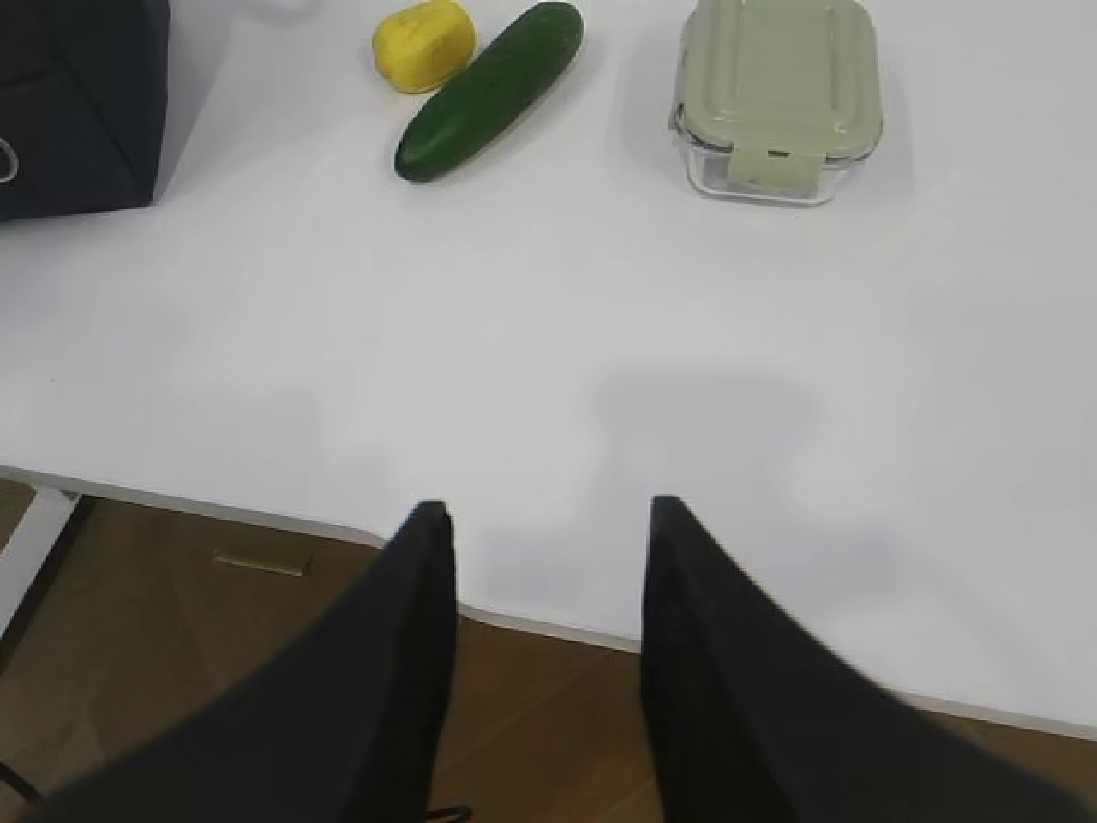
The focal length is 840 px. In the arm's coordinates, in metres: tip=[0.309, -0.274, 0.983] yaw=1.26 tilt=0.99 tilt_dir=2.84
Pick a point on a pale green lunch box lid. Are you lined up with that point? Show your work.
Pale green lunch box lid: at (779, 72)
Spot straight below the gripper: (540, 780)
Gap right in the picture ≈ 0.128 m
Gap up in the picture ≈ 0.330 m
Picture right, in the arm's axes = (cos(yaw), sin(yaw)) = (cos(1.26), sin(1.26)) = (0.306, 0.952)
Picture up, in the arm's axes = (-sin(yaw), cos(yaw)) = (-0.952, 0.306)
Move = gap right * picture right + gap up * picture up = 0.128 * (0.306, 0.952) + 0.330 * (-0.952, 0.306) = (-0.275, 0.223) m
New position = tip + move = (0.309, -0.274) + (-0.275, 0.223) = (0.034, -0.051) m
Distance to move = sqrt((-0.275)^2 + 0.223^2) = 0.354 m
Lined up (within 0.02 m)? 0.354 >= 0.02, so no
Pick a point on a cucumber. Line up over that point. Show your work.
Cucumber: at (516, 69)
Spot straight below the gripper: (540, 780)
Gap right in the picture ≈ -0.011 m
Gap up in the picture ≈ 0.371 m
Picture right, in the arm's axes = (cos(yaw), sin(yaw)) = (cos(1.26), sin(1.26)) = (0.306, 0.952)
Picture up, in the arm's axes = (-sin(yaw), cos(yaw)) = (-0.952, 0.306)
Move = gap right * picture right + gap up * picture up = -0.011 * (0.306, 0.952) + 0.371 * (-0.952, 0.306) = (-0.357, 0.103) m
New position = tip + move = (0.309, -0.274) + (-0.357, 0.103) = (-0.048, -0.171) m
Distance to move = sqrt((-0.357)^2 + 0.103^2) = 0.372 m
Lined up already (within 0.02 m)? 0.372 >= 0.02, so no
